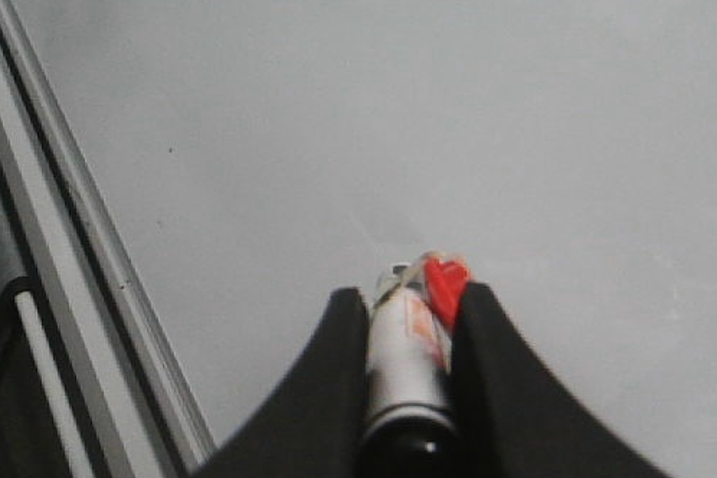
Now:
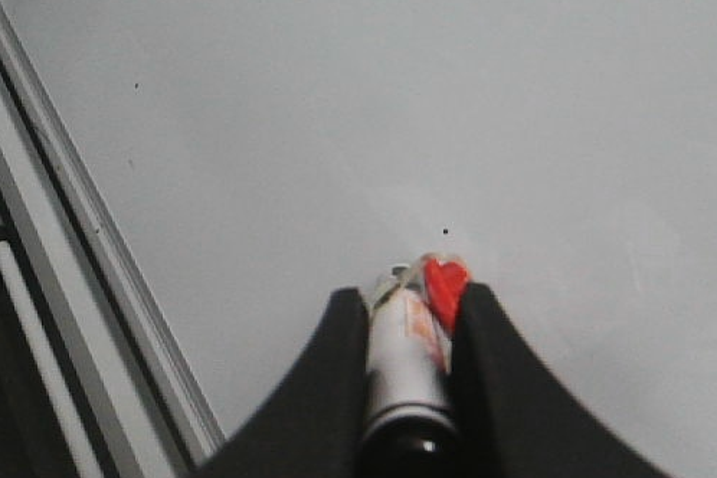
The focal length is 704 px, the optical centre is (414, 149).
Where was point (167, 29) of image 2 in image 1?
[200, 90]
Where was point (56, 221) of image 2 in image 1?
[80, 272]
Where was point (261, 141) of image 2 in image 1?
[285, 197]
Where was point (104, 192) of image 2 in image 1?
[129, 244]
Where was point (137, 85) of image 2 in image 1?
[168, 142]
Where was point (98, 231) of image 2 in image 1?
[124, 286]
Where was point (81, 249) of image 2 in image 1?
[102, 301]
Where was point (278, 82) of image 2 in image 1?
[304, 141]
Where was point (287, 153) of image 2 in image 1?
[309, 209]
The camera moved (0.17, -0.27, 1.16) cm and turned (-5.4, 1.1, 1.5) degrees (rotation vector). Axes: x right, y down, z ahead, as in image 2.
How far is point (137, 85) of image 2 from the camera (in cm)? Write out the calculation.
Same point in image 1: (168, 142)
Lens distortion: small
With the camera's turn undone = (168, 142) rotated by (5.4, -1.1, -1.5) degrees = (150, 82)
Disparity in x = 150 - 137 = 13 px
Pixels from centre = 150 - 414 = -264 px
Depth = (focal length * move right - pixels from centre * move ahead) / disparity = (704 * 0.17 - (-264) * 1.16) / 13 = (119.68 - (-306.24)) / 13 = 425.92 / 13 = 32.8 cm
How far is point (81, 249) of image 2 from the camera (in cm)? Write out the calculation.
Same point in image 1: (102, 301)
Lens distortion: small
With the camera's turn undone = (102, 301) rotated by (5.4, -1.1, -1.5) degrees = (94, 242)
Disparity in x = 94 - 81 = 13 px
Pixels from centre = 94 - 414 = -320 px
Depth = (focal length * move right - pixels from centre * move ahead) / disparity = (704 * 0.17 - (-320) * 1.16) / 13 = (119.68 - (-371.2)) / 13 = 490.88 / 13 = 37.8 cm
